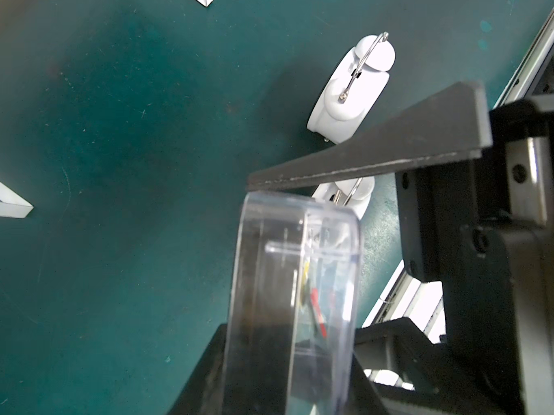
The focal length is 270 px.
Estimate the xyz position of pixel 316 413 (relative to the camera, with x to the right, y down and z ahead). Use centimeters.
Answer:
(1.0, 4.7, 7.0)

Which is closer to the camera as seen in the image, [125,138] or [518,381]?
[518,381]

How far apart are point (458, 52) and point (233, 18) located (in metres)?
0.302

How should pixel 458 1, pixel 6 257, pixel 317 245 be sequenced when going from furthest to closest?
pixel 458 1 > pixel 6 257 > pixel 317 245

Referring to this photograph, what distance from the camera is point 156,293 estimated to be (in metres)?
0.282

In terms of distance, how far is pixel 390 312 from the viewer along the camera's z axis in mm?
318

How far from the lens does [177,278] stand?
285 mm

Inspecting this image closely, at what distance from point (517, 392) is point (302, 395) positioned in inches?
2.38

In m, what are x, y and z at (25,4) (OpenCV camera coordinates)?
(-0.268, -0.203, 0.279)

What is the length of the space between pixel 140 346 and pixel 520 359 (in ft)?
0.968

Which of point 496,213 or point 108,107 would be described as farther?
point 108,107

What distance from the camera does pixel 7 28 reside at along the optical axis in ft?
0.902

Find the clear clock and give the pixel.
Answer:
(295, 263)

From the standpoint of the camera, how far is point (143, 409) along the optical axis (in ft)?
0.897

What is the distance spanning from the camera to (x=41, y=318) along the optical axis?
265mm

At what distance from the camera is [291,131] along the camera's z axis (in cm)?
31.3

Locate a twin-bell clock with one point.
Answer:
(352, 87)

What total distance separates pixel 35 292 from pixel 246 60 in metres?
0.308

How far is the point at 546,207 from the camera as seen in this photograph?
0.076 m
